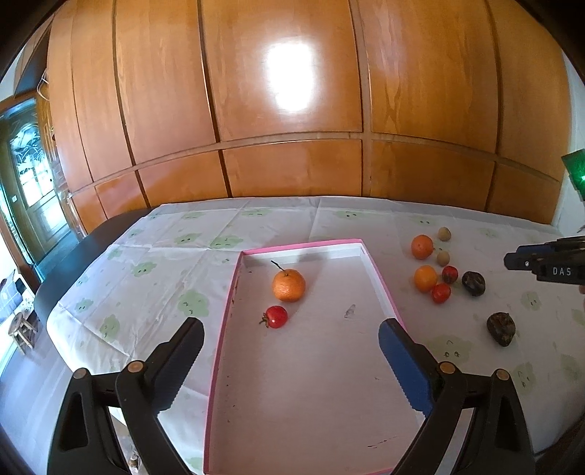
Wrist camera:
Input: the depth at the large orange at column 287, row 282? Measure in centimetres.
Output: 26.3 centimetres.
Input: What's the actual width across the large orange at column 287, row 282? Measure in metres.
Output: 0.039 metres.
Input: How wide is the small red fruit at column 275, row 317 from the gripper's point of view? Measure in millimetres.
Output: 25 millimetres.
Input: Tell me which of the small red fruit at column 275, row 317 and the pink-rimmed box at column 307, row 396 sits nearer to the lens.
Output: The pink-rimmed box.
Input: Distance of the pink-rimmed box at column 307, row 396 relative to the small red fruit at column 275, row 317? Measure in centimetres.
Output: 9.3 centimetres.
